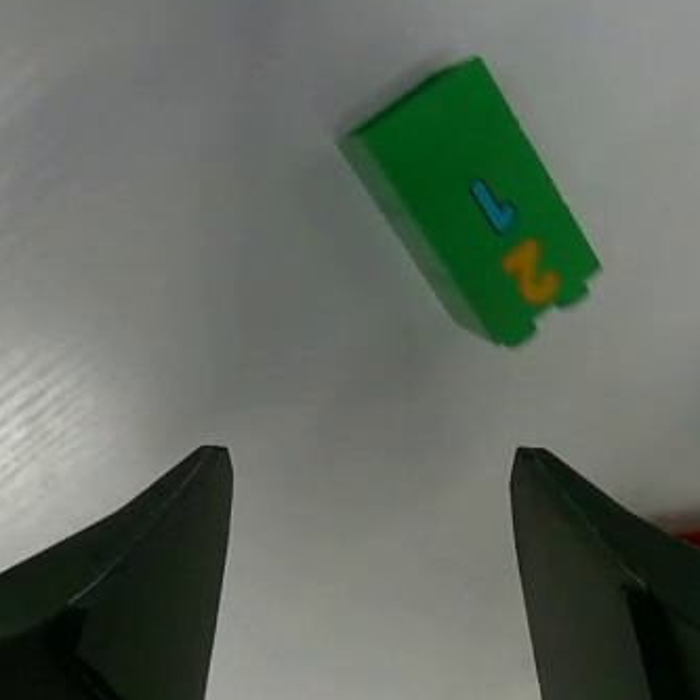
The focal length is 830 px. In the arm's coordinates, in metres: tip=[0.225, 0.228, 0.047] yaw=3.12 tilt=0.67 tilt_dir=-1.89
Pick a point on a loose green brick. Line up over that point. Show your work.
Loose green brick: pixel (474, 207)
Where the gripper would land: (307, 384)
Offset right in the picture: about 0.033 m
Offset up in the picture: about 0.046 m
Picture right, in the arm's axes = (cos(yaw), sin(yaw)) = (cos(3.12), sin(3.12)) = (-1.000, 0.022)
Picture up, in the arm's axes = (-sin(yaw), cos(yaw)) = (-0.022, -1.000)
Move = offset right * picture right + offset up * picture up = 0.033 * (-1.000, 0.022) + 0.046 * (-0.022, -1.000) = (-0.034, -0.045) m
Target = tip + move = (0.225, 0.228) + (-0.034, -0.045) = (0.191, 0.183) m
Length of the move = sqrt((-0.034)^2 + (-0.045)^2) = 0.056 m
Lined up already (within 0.02 m)? 0.056 >= 0.02, so no
